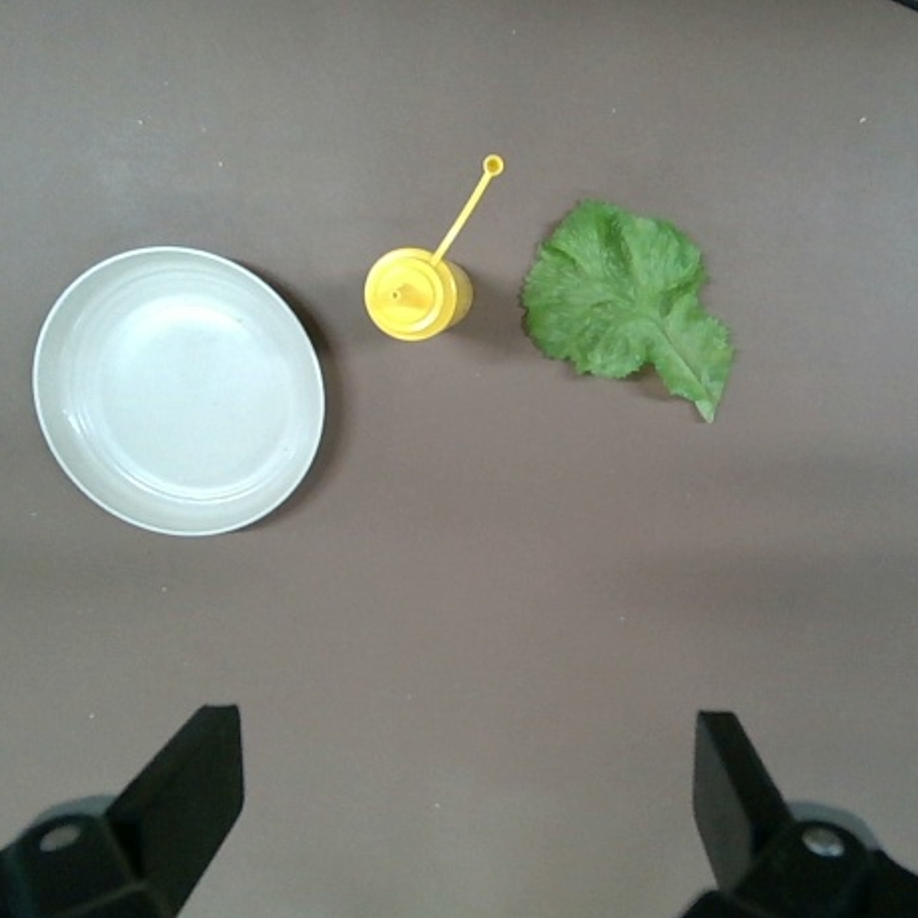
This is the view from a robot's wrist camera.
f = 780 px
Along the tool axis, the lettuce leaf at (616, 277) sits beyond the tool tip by 37cm.
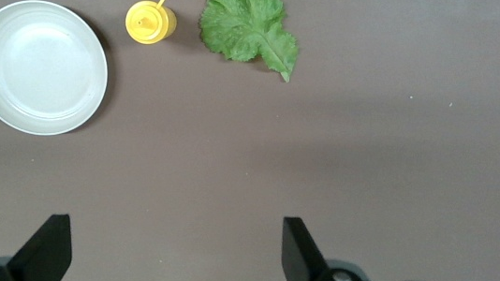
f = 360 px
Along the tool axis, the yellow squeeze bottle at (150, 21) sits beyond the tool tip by 24cm.
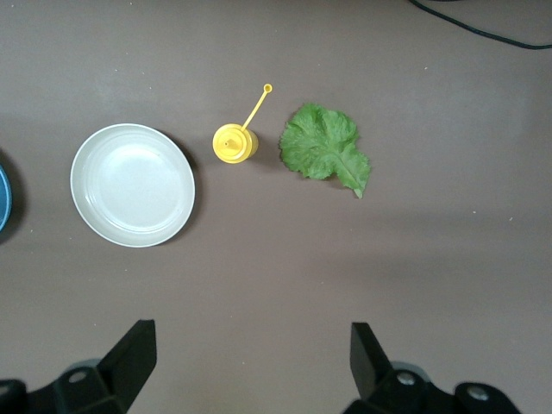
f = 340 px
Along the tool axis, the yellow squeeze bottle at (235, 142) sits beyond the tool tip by 24cm.
